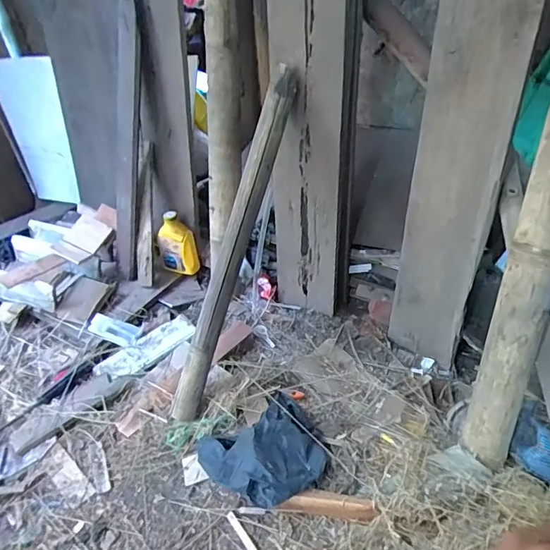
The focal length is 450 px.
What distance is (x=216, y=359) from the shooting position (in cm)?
112.5

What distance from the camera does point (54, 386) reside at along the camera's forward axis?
1.13m

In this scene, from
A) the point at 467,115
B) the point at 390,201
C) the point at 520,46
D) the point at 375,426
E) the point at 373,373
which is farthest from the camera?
the point at 390,201

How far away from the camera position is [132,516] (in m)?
0.87

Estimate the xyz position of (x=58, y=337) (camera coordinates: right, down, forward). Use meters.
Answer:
(-0.611, 0.176, 1.274)

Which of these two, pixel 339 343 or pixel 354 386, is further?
pixel 339 343

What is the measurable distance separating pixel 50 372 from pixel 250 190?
2.438ft

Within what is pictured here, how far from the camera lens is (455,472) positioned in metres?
0.81

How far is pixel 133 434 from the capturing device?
1.01 metres

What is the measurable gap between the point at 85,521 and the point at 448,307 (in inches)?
34.46

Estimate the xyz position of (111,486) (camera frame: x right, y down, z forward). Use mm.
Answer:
(-337, 438, 931)

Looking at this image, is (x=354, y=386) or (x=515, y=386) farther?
(x=354, y=386)

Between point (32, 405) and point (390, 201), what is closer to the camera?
point (32, 405)

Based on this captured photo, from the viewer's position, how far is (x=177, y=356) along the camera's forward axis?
1188 mm

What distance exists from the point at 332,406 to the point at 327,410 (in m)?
0.01

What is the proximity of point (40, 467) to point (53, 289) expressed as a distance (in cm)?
51.7

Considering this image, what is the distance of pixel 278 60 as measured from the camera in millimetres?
1004

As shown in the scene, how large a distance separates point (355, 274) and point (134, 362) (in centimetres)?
65.0

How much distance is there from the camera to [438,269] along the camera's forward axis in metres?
1.00

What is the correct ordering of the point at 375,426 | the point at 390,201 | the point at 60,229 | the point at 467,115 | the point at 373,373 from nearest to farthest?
the point at 467,115, the point at 375,426, the point at 373,373, the point at 390,201, the point at 60,229

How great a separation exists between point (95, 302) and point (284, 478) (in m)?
0.79

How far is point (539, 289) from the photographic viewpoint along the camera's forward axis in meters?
0.73

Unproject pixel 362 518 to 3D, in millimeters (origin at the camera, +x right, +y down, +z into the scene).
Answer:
(157, 440, 814)
